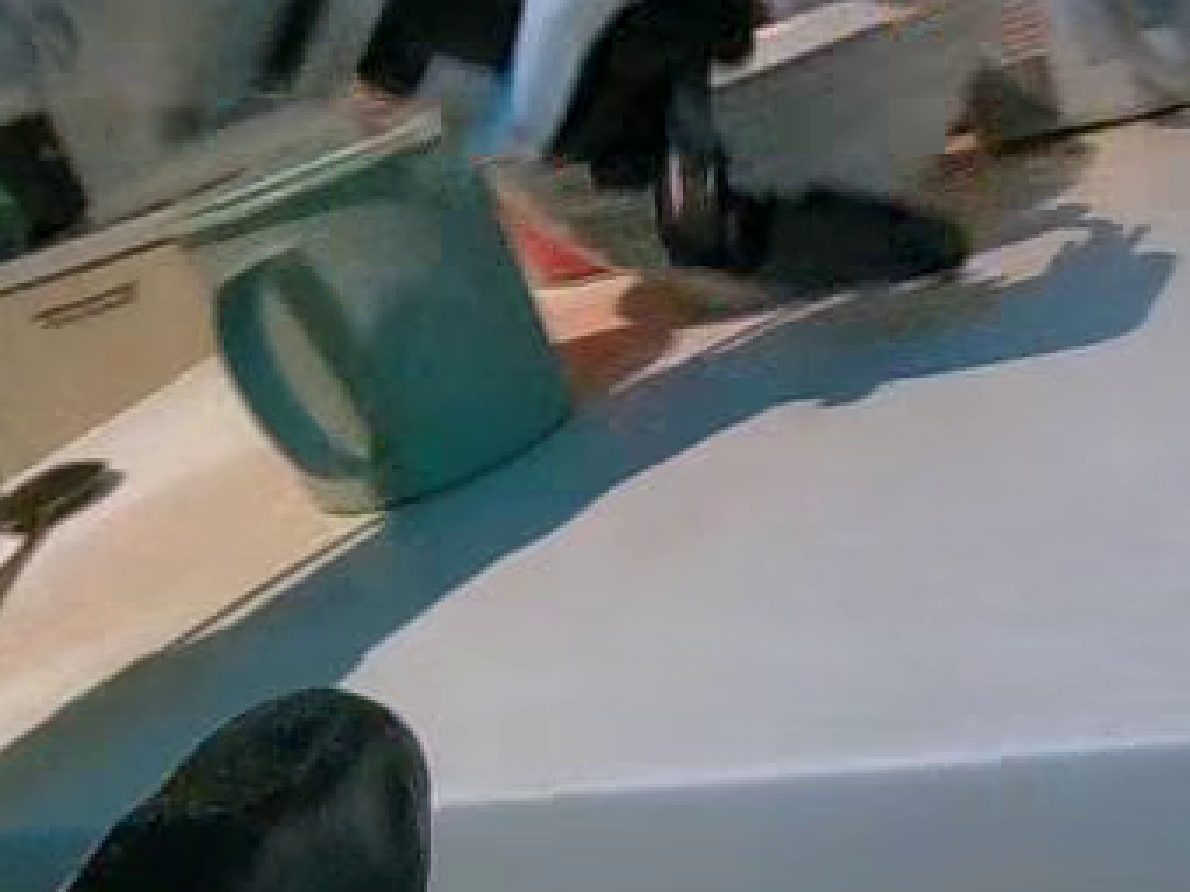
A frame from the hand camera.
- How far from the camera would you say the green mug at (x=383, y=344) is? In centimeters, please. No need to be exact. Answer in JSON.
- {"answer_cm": 35}
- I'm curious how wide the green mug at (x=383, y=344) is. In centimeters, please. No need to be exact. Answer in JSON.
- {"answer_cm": 8}
